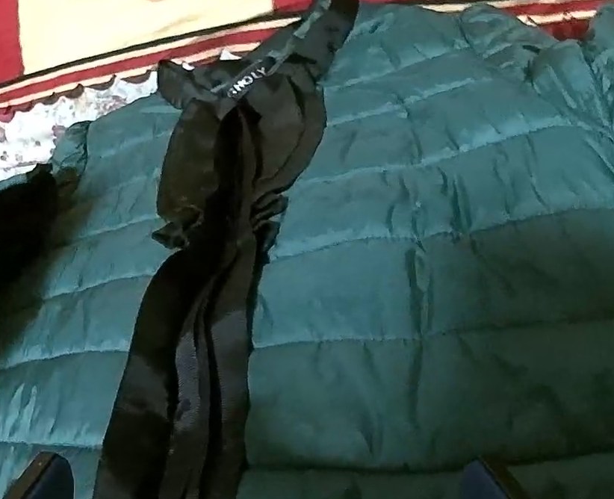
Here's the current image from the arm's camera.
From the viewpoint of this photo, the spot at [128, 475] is 15 centimeters away.
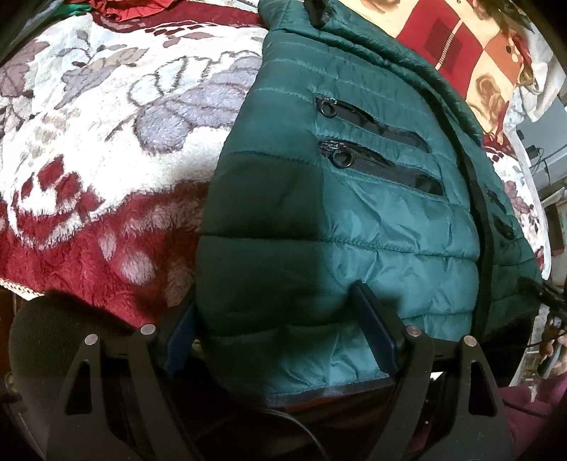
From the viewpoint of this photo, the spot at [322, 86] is 13 centimeters away.
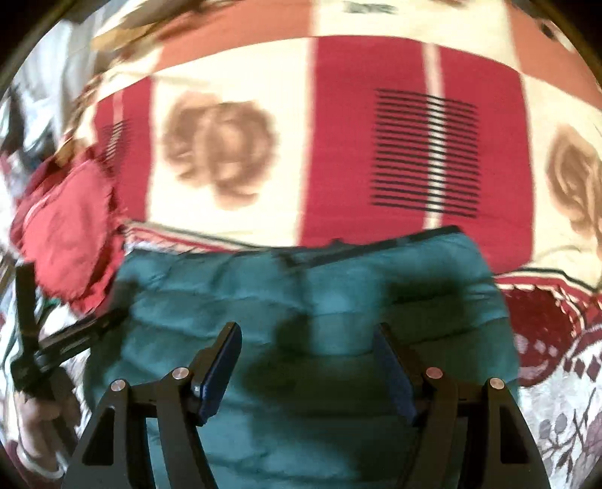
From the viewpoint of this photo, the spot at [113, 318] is 19 centimeters away.
